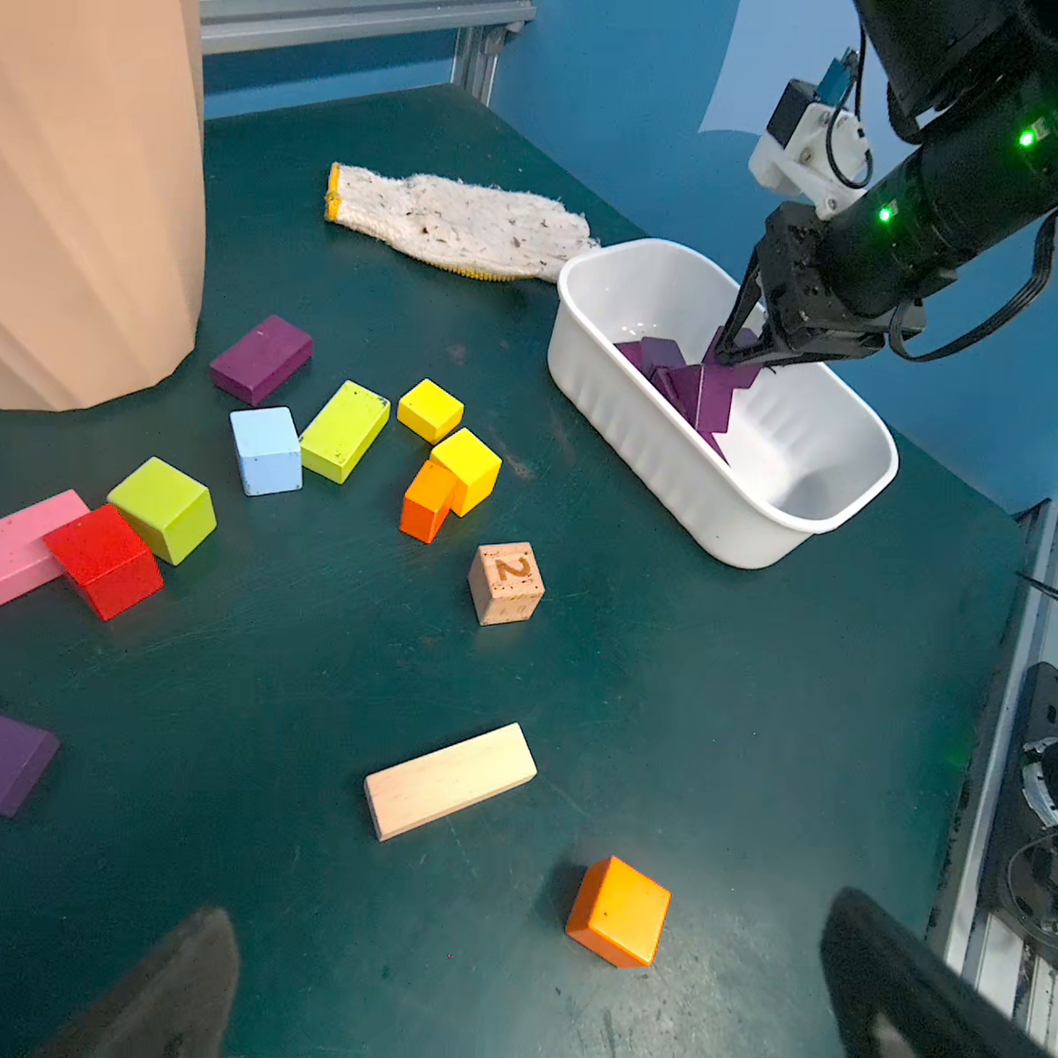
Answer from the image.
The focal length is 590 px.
> To move the view from the purple cube at pixel (251, 368) over to the orange cube at pixel (616, 923), should the frame pan left or right?
Right.
> If the picture were rotated 90 degrees to the right, would the purple cube at pixel (251, 368) sit above or below the numbered wooden cube at pixel (504, 578)?
Above.
